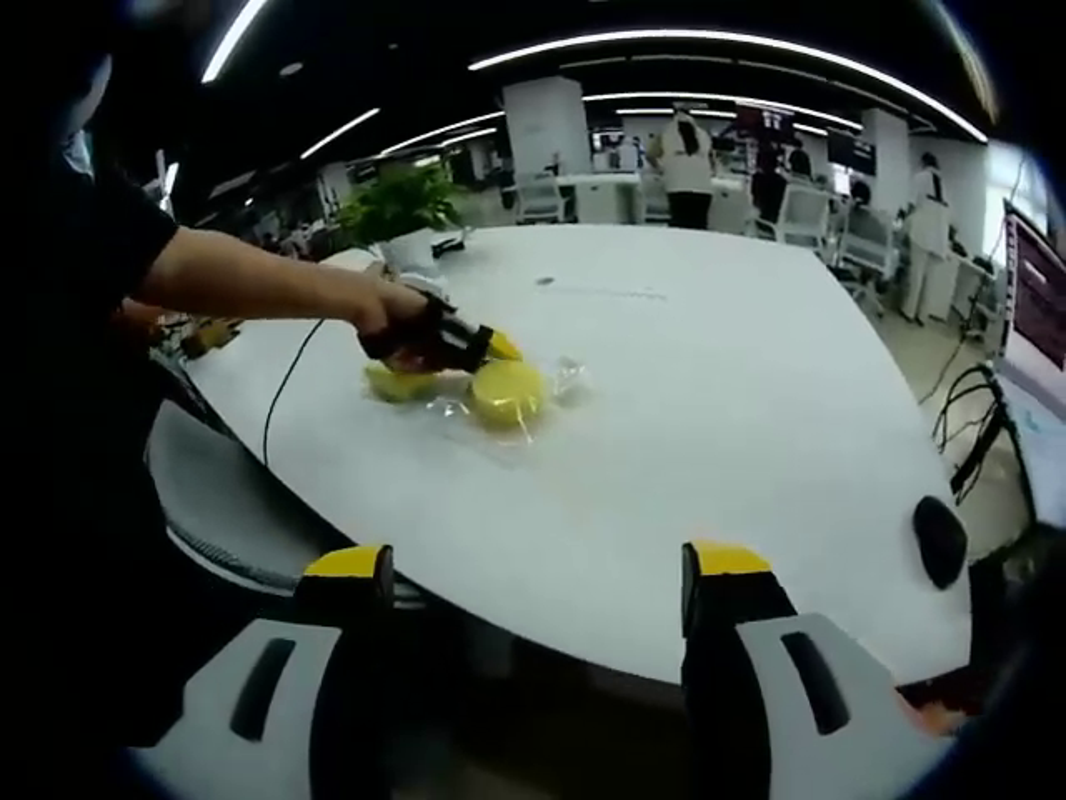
<question>Given the round yellow block at pixel [505, 387] and the potted plant at pixel [393, 215], return the one closer to the camera.</question>
<answer>The round yellow block.</answer>
<question>Determine whether the round yellow block at pixel [505, 387] is narrower than 4.7 centimeters. Answer yes or no.</question>
<answer>No.</answer>
